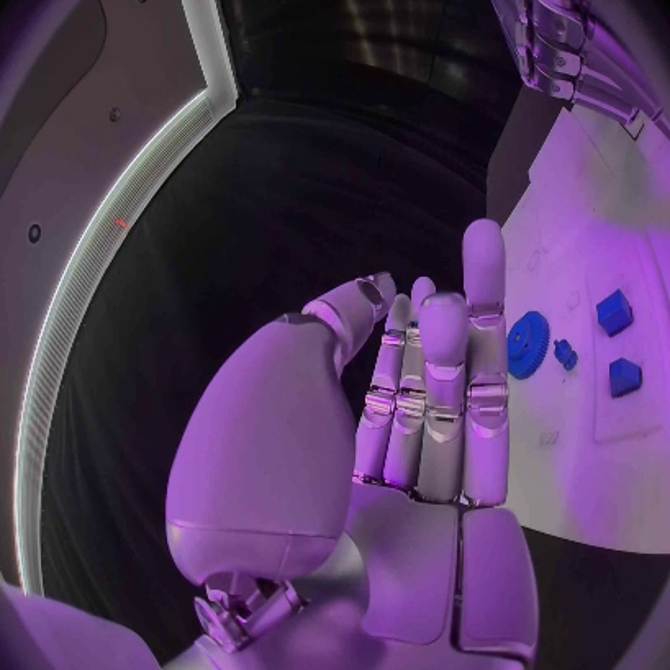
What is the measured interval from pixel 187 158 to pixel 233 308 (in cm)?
103.4

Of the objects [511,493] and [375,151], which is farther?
[375,151]

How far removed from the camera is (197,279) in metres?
0.700

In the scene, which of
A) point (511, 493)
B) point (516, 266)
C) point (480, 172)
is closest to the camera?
point (511, 493)

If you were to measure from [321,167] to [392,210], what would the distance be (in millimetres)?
337

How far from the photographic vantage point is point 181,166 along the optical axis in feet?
3.237

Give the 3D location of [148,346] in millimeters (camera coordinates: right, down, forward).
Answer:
(-680, 23, 640)

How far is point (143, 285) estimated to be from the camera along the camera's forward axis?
2.395ft

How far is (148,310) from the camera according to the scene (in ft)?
2.256

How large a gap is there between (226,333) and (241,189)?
0.536 m

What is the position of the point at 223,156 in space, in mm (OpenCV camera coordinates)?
(-578, -752, 940)

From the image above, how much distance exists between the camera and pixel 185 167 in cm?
96.8

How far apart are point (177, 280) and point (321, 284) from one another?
1.832 ft

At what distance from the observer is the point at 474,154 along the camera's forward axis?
879 mm

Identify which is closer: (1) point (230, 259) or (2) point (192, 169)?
(1) point (230, 259)

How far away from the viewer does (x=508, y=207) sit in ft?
1.125

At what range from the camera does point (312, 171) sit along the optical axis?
0.823 m

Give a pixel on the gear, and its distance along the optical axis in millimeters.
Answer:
(528, 344), 168 millimeters
